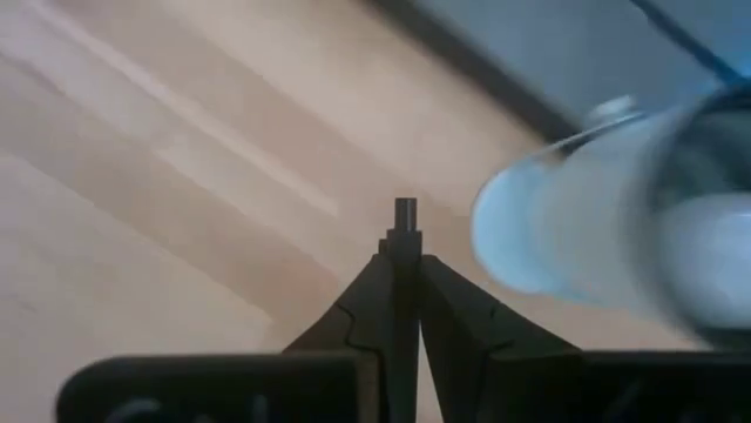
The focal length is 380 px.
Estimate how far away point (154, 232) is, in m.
0.266
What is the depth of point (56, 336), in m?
0.248
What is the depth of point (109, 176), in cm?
26.4
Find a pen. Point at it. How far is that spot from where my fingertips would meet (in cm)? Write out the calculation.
Where the fingertips would meet: at (413, 276), depth ≈ 10.9 cm
Pen: at (405, 214), depth ≈ 11.0 cm
Forward = object depth − fingertip depth = 11.0 − 10.9 = 0.1 cm
Right of the fingertips ≈ -0.2 cm
Down from the fingertips ≈ -1.8 cm
Distance = √(forward² + right² + down²) = √(0.1² + (-0.2)² + (-1.8)²) = 1.8 cm
